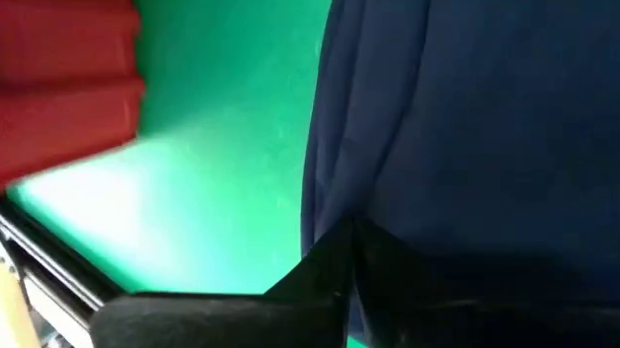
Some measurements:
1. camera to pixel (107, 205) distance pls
about 0.234 metres
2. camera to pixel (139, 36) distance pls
about 0.161 metres
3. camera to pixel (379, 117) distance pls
about 0.112 metres
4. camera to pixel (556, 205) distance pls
about 0.095 metres
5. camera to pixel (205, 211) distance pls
about 0.181 metres
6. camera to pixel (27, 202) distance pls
about 0.307 metres
